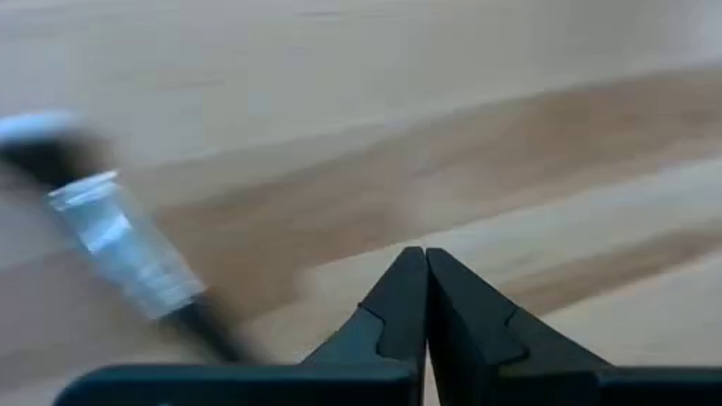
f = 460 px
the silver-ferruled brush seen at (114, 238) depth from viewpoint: 14.6 centimetres.
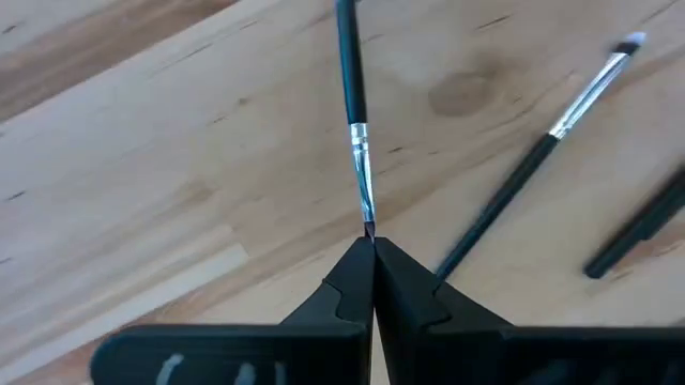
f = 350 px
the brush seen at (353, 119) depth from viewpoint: 12.9 centimetres.
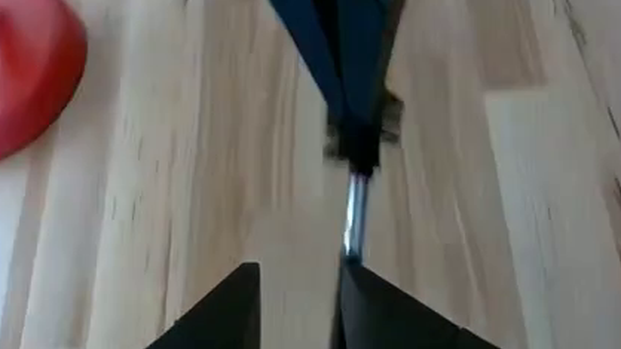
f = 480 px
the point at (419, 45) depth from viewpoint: 28.8 centimetres.
